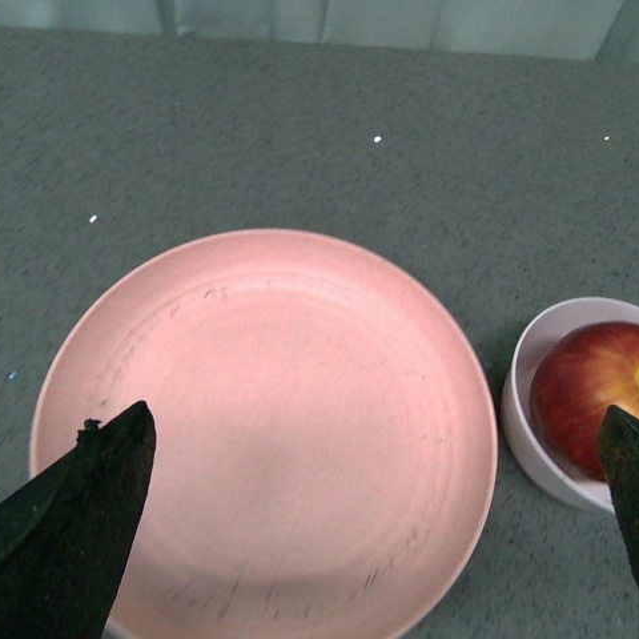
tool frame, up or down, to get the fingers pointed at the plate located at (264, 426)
Down
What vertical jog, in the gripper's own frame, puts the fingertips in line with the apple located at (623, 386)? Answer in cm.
Down by 7.3 cm
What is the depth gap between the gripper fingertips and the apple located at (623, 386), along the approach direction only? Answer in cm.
11.1 cm
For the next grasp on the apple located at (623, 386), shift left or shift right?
Right
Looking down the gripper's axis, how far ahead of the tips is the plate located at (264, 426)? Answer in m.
0.136 m
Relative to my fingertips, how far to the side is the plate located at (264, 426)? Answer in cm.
Left by 4.0 cm
